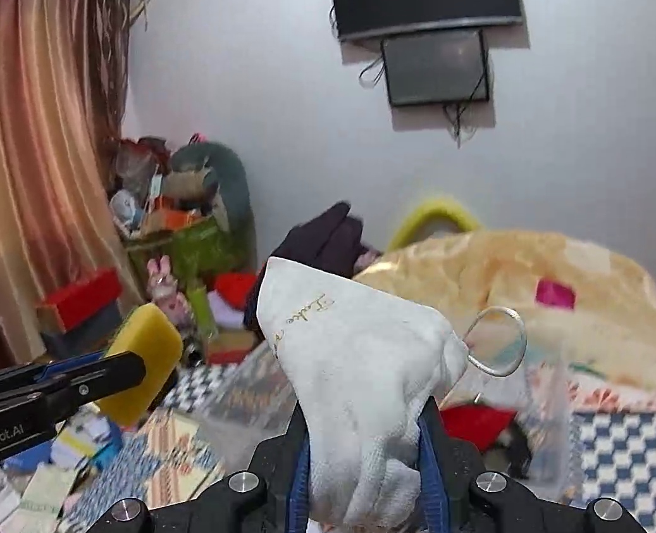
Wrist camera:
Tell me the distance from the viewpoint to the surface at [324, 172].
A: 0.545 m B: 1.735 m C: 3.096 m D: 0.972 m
B
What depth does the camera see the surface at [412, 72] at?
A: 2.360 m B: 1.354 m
B
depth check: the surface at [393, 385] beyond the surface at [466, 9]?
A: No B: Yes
A
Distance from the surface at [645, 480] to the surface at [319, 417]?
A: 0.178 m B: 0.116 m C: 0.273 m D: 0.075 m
C
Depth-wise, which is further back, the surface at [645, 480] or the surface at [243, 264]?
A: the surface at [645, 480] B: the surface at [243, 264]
B
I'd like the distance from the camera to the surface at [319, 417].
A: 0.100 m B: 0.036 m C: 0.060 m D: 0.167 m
A
